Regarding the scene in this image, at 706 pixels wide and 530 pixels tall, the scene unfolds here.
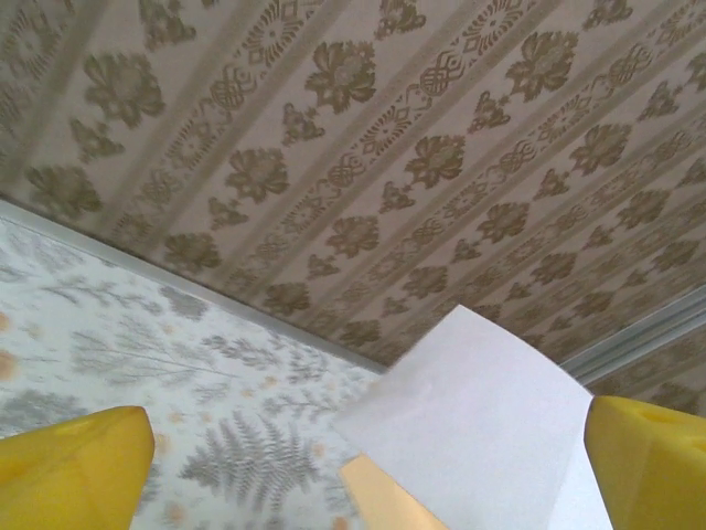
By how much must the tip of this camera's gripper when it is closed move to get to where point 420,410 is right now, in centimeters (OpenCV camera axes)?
(2.6, 2.9, 9.4)

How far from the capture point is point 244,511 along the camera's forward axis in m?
0.391

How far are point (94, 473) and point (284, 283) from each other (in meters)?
0.498

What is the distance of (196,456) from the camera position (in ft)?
1.281

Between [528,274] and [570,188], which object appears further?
[528,274]

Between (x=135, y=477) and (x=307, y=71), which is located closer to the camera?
(x=135, y=477)

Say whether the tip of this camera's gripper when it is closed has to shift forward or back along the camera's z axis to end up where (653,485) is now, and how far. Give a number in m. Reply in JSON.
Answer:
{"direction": "back", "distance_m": 0.021}

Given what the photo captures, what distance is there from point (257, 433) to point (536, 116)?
0.450 metres

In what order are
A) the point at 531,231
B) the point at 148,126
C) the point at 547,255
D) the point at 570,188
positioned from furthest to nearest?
1. the point at 547,255
2. the point at 531,231
3. the point at 570,188
4. the point at 148,126

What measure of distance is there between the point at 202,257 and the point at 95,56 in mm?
235

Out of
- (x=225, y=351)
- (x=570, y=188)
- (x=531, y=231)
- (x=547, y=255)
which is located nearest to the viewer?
(x=225, y=351)

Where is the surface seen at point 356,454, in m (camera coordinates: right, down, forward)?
(0.000, 0.237, 0.539)

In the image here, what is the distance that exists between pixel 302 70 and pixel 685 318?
0.753 m

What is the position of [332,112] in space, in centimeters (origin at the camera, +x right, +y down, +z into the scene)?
(-2.4, -15.2, 42.4)

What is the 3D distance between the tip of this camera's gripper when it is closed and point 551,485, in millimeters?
124

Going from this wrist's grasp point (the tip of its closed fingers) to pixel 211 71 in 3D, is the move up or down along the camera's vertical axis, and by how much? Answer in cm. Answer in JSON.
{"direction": "up", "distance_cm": 20.8}

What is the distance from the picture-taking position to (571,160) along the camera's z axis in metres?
0.505

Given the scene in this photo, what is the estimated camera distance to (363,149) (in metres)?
0.457

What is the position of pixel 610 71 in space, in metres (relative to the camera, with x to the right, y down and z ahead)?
(0.258, -0.198, 0.433)

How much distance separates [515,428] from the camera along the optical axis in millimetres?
186

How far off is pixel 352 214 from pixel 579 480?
0.382 meters

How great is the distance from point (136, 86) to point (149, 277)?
0.667 feet

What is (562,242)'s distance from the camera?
59.9 cm

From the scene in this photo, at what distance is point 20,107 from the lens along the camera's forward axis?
37.7 cm

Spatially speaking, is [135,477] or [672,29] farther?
[672,29]

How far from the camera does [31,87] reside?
0.368 m

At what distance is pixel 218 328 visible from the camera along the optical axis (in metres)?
0.503
